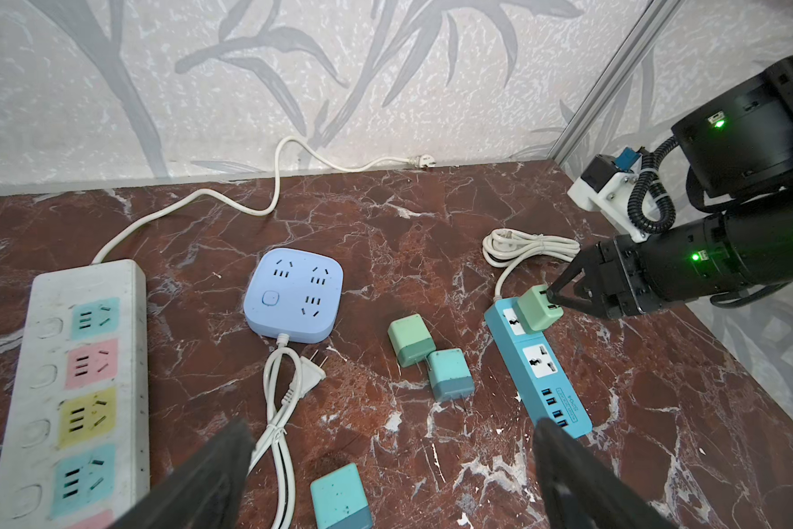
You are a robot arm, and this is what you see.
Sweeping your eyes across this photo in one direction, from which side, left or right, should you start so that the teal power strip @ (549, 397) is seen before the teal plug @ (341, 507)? right
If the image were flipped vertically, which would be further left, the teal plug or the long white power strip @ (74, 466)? the long white power strip
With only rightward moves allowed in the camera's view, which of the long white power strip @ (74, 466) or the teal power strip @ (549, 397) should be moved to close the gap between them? the long white power strip
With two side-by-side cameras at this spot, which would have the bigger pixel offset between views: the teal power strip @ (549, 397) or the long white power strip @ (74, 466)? the long white power strip
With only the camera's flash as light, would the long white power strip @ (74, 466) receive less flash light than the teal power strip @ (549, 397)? no
